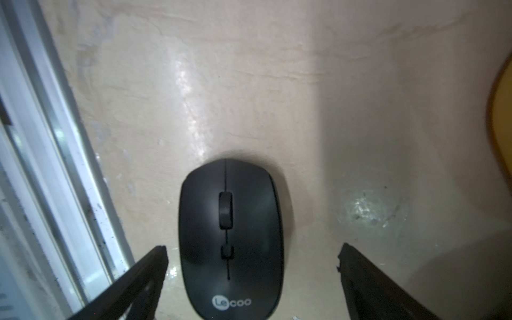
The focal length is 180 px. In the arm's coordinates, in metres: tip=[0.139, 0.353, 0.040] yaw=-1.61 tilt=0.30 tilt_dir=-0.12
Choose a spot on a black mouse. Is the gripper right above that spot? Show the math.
Black mouse: pixel (230, 235)
Where the gripper would land: (253, 259)
Error right in the picture ≈ -0.013 m
Error up in the picture ≈ 0.013 m
Picture right, in the arm's axes = (cos(yaw), sin(yaw)) = (cos(-1.61), sin(-1.61)) = (-0.039, -0.999)
Picture up, in the arm's axes = (-sin(yaw), cos(yaw)) = (0.999, -0.039)
Move = error right * picture right + error up * picture up = -0.013 * (-0.039, -0.999) + 0.013 * (0.999, -0.039) = (0.013, 0.012) m
Goal = tip + move = (0.139, 0.353) + (0.013, 0.012) = (0.152, 0.365) m
Length of the move = sqrt(0.013^2 + 0.012^2) = 0.018 m
Lined up (within 0.02 m)? 0.018 < 0.02, so yes
